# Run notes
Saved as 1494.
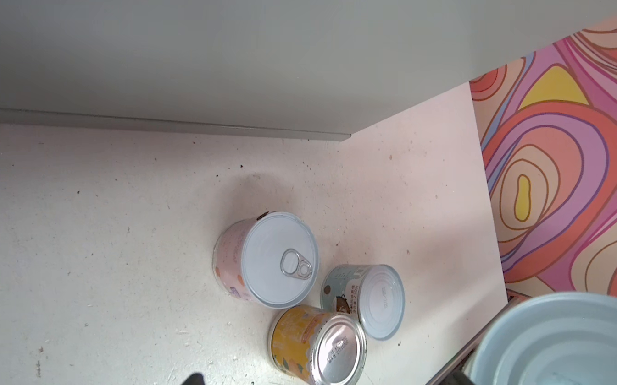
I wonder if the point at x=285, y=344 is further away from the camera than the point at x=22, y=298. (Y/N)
Y.

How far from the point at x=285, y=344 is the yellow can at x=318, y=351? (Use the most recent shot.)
Around 3.9 cm.

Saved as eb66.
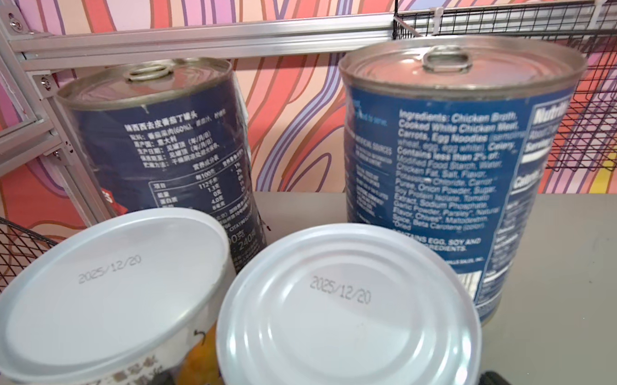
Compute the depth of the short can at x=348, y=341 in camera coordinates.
Around 8.1 cm.

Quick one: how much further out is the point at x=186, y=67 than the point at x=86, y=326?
Around 7.7 cm.

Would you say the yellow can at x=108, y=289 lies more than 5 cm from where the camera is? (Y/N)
Y.

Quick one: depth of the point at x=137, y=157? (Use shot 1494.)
Around 26.3 cm.

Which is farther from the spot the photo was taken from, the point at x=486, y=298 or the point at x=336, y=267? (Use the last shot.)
The point at x=486, y=298.

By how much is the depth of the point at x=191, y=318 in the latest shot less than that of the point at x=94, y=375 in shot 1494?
12.7 cm.

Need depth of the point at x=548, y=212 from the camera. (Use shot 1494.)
Around 60.8 cm.

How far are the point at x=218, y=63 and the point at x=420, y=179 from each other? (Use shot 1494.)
Around 39.6 cm.

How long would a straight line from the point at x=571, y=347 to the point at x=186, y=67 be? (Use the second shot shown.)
Around 22.8 cm.

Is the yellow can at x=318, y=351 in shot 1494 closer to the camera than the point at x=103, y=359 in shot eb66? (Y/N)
N.

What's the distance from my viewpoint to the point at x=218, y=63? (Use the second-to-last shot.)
Around 18.7 cm.

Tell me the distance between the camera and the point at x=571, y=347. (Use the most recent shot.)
Around 12.9 cm.

